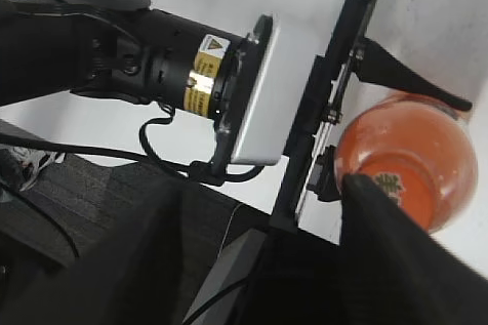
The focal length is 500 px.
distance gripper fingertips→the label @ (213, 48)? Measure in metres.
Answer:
approximately 0.198 metres
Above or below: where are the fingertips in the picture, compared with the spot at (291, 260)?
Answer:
above
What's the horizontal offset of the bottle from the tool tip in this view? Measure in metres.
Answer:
right: 0.050 metres
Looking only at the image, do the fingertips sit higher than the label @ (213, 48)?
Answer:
no
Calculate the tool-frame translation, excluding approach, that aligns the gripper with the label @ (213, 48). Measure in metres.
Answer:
left: 0.026 metres, down: 0.021 metres
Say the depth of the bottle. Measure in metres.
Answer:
approximately 0.178 metres
